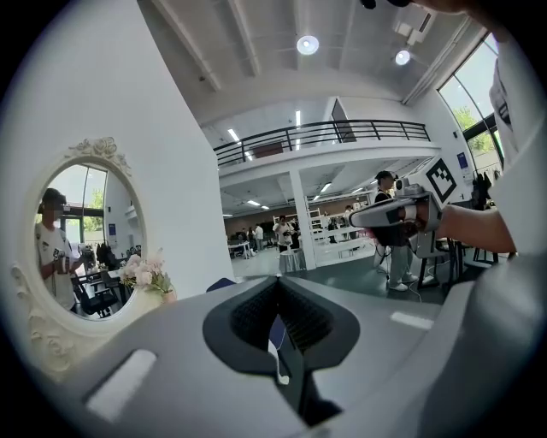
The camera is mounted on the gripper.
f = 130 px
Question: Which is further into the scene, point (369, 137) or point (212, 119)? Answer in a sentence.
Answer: I think point (212, 119).

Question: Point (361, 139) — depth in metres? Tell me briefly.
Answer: Close to 2.78 metres.

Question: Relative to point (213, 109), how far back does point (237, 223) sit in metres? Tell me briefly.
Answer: 2.99 metres behind.

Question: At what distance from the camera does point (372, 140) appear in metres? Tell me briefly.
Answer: Roughly 2.51 metres.

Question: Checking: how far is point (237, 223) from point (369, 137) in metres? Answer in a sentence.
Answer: I get 6.03 metres.

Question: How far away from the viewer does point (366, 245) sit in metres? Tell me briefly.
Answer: Close to 3.79 metres.

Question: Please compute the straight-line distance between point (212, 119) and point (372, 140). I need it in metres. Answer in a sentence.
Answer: It comes to 4.76 metres.

